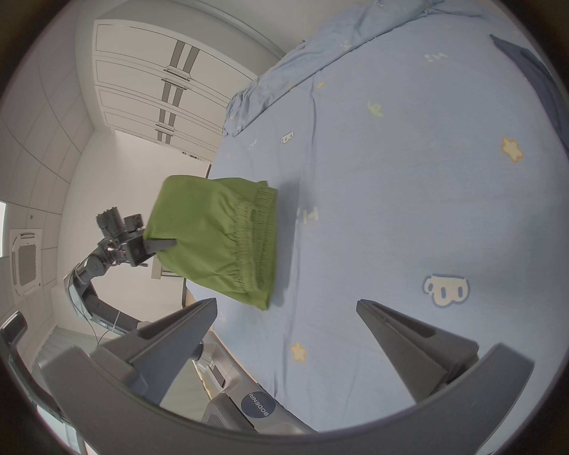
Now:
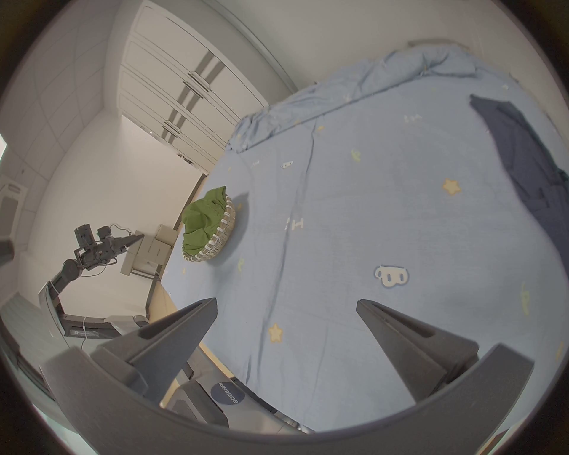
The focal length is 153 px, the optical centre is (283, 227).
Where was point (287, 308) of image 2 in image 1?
[309, 325]
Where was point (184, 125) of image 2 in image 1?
[176, 121]
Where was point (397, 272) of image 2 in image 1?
[454, 284]
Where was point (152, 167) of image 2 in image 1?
[158, 171]
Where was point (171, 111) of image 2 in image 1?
[159, 112]
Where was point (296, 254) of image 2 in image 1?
[313, 257]
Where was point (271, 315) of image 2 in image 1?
[291, 332]
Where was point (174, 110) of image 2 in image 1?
[162, 110]
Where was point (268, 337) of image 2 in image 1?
[291, 355]
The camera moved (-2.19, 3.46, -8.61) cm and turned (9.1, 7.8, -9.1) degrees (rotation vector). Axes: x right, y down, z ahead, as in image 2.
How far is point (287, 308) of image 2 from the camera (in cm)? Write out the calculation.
Match in image 1: (309, 325)
Lens distortion: too large to triangulate
Depth by eye ≈ 27.8 cm
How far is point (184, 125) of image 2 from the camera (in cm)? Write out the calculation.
Match in image 1: (176, 121)
Lens distortion: too large to triangulate
Depth by eye ≈ 134.2 cm
